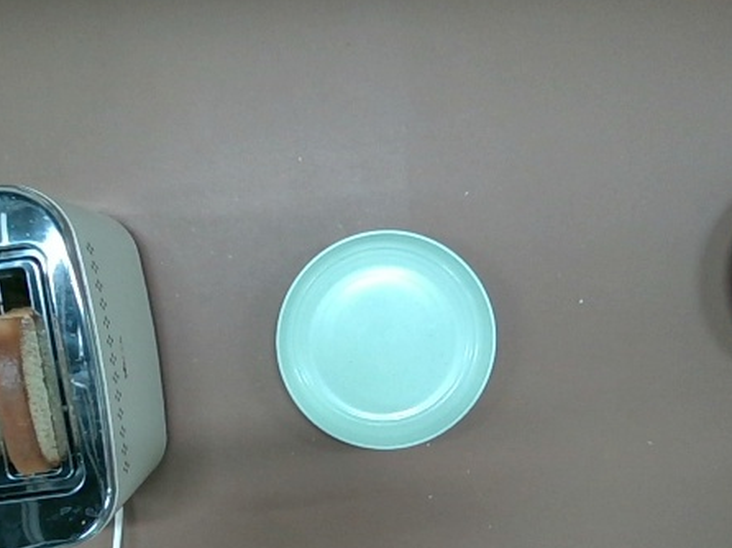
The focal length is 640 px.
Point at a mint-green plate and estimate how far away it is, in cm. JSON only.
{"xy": [388, 317], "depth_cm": 58.8}
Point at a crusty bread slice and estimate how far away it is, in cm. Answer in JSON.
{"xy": [22, 373], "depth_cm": 37.9}
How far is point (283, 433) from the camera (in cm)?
60.8
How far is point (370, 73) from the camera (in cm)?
57.2
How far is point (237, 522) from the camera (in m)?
0.618
